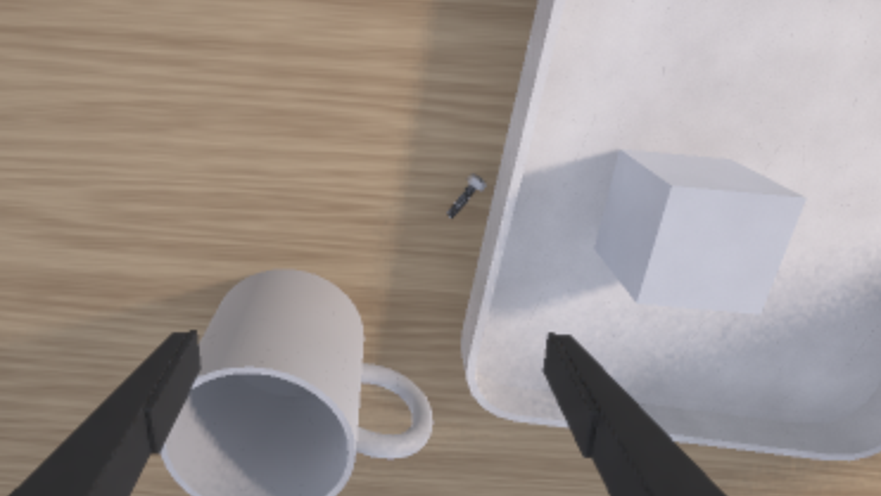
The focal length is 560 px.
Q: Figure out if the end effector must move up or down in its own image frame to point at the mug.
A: Down.
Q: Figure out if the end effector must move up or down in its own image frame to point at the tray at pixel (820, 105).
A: Up.
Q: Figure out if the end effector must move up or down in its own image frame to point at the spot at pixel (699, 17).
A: Up.
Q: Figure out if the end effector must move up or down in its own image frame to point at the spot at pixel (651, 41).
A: Up.
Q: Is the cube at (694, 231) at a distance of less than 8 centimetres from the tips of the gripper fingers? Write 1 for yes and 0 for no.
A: 0
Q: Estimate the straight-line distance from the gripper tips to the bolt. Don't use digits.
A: Sixteen centimetres.
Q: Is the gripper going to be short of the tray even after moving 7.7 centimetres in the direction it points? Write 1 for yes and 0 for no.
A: 1
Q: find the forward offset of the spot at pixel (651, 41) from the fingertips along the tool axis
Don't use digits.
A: Fifteen centimetres.
